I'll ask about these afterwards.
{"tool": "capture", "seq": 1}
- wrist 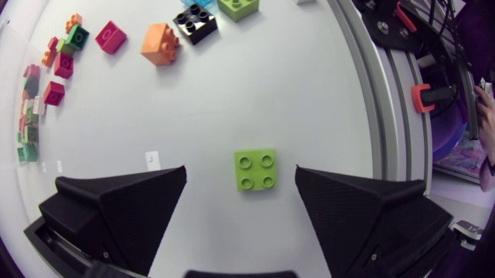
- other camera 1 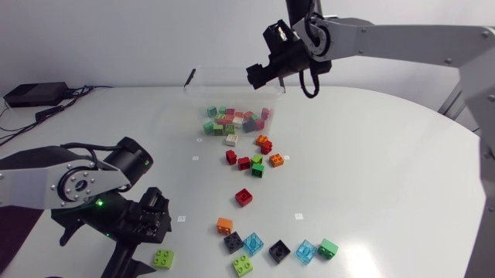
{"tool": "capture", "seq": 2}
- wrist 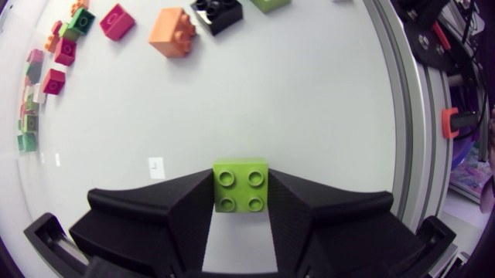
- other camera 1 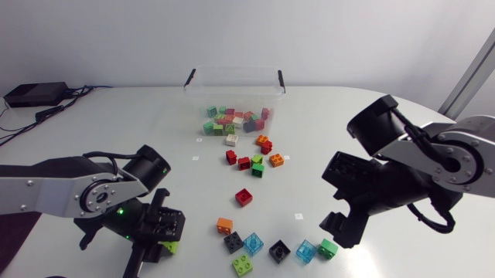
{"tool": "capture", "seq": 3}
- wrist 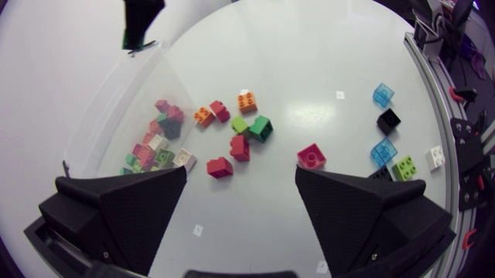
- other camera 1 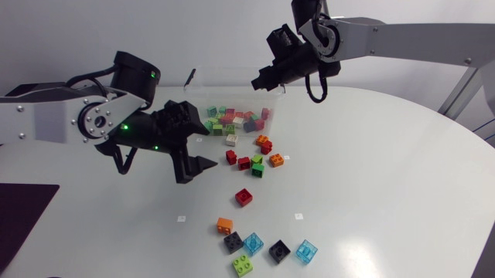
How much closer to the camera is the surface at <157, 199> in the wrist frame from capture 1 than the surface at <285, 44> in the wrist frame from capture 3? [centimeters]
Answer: 34
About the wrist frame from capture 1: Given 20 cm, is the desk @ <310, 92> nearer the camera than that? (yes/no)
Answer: Yes.
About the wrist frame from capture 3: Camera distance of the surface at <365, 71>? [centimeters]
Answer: 28
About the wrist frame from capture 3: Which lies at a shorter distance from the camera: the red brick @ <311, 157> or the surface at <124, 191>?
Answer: surface at <124, 191>
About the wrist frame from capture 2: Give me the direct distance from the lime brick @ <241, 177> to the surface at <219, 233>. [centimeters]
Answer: 7
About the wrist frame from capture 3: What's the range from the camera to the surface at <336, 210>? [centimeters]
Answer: 6
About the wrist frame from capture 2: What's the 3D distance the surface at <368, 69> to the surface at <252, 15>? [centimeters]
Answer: 11
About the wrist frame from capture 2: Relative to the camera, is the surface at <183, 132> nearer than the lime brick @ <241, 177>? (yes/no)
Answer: No.
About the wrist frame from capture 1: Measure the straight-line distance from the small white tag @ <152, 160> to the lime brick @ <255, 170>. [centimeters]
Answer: 10
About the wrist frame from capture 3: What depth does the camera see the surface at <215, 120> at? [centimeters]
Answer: 35
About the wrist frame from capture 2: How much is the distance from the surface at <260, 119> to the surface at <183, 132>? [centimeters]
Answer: 6
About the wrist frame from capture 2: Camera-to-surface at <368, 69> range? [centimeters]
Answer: 12
